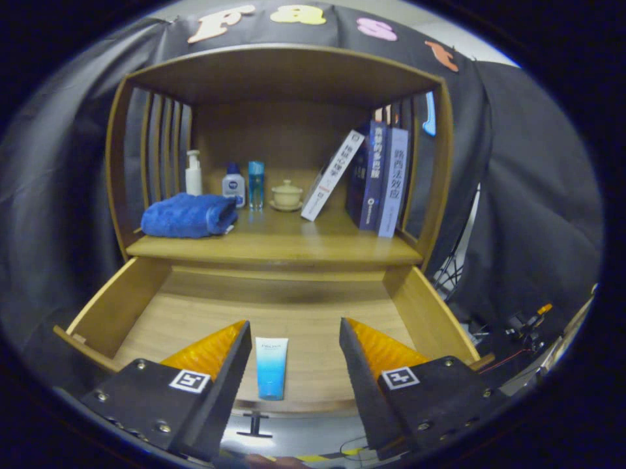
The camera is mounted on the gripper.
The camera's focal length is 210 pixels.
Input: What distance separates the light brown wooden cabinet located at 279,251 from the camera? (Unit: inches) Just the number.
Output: 13.0
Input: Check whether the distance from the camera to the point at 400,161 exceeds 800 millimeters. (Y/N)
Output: N
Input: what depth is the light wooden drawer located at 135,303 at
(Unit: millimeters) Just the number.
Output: 260
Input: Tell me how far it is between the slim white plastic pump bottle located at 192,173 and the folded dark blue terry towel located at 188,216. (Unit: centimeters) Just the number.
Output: 21.3
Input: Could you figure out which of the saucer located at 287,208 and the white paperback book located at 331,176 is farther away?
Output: saucer
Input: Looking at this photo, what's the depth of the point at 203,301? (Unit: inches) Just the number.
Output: 13.6
